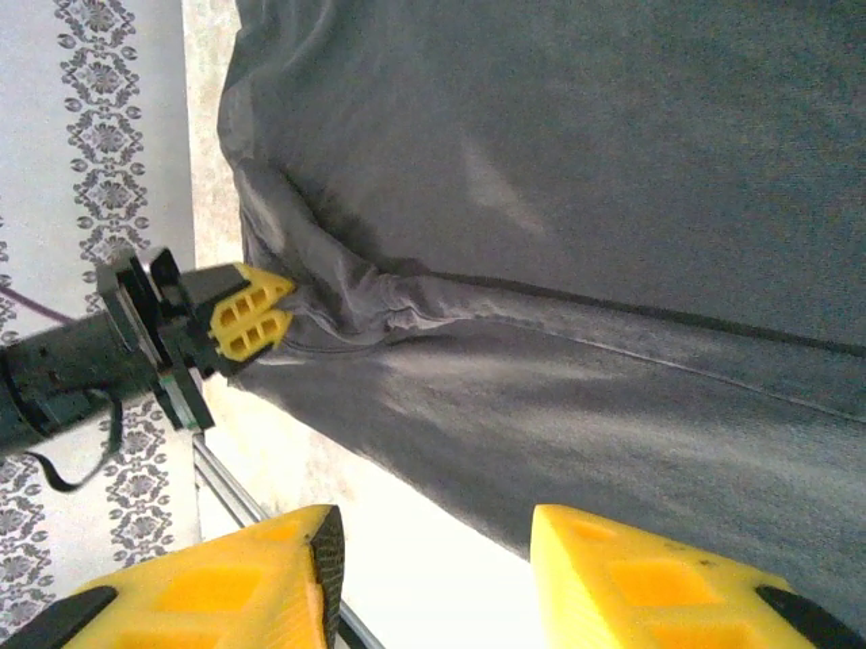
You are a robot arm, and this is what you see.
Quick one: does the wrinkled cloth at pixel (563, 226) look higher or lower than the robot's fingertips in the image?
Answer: Higher
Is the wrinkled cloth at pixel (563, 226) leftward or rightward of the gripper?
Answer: Right
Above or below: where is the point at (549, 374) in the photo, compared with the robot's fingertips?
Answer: Above
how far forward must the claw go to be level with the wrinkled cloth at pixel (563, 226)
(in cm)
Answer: 14.7 centimeters
